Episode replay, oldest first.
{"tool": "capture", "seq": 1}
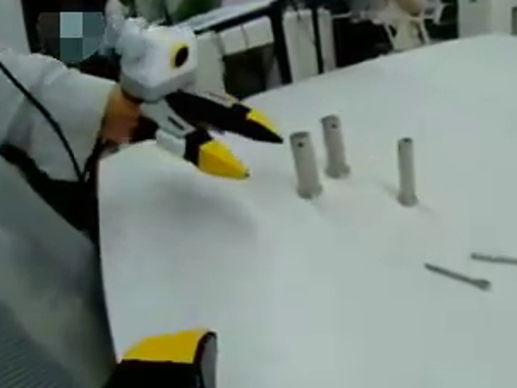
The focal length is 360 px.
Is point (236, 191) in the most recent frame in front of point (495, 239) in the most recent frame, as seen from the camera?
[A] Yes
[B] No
B
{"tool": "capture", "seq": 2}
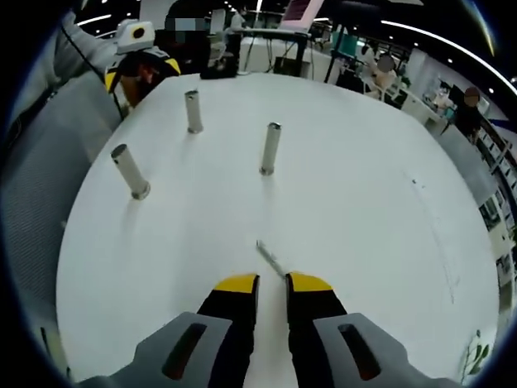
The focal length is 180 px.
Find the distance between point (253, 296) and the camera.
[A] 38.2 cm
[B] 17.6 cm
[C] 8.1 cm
C
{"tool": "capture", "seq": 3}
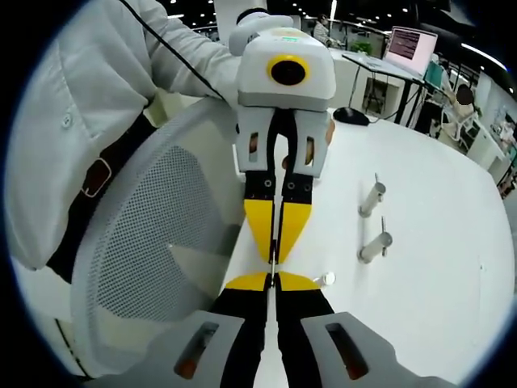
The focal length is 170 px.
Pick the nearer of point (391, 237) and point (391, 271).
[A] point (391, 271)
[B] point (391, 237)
B
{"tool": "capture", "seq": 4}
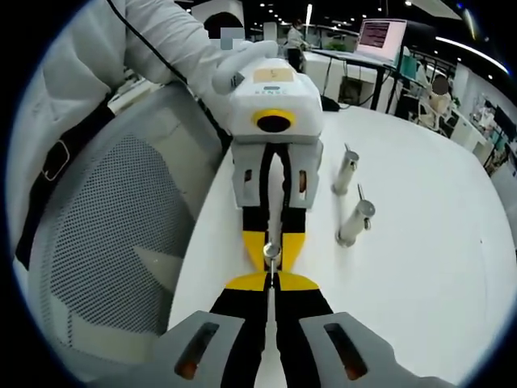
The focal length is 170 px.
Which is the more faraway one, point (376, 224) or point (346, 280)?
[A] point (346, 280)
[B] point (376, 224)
B
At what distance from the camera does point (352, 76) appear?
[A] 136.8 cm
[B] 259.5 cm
A
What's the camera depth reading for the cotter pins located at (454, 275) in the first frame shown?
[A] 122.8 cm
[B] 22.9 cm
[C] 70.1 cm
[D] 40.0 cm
B
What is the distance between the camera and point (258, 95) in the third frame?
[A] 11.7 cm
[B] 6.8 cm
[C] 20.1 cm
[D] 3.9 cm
A
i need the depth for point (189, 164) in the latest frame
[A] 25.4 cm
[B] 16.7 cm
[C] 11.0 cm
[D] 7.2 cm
A
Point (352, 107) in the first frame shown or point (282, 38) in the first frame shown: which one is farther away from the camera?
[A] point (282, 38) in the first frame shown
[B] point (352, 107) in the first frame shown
A
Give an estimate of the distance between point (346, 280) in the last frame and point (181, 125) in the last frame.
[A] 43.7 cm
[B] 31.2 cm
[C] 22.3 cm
B
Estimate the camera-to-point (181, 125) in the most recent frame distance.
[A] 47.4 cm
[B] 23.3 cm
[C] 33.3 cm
B
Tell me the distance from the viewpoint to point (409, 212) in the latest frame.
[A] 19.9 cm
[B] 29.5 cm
A
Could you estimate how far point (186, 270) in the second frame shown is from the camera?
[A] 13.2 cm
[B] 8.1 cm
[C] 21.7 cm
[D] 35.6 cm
A
